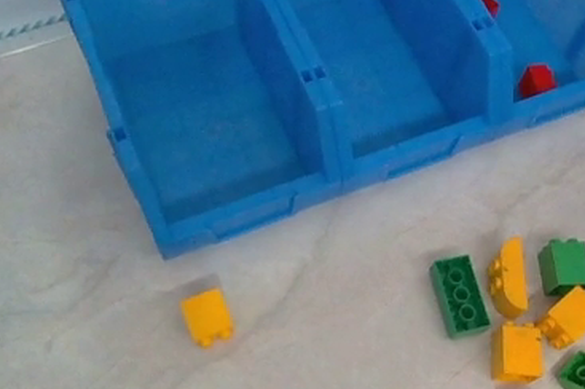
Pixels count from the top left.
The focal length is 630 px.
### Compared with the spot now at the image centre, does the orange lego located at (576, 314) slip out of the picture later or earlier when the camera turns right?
later

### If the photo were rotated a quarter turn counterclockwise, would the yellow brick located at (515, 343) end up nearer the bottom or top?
top

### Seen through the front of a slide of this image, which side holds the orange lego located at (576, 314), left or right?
right

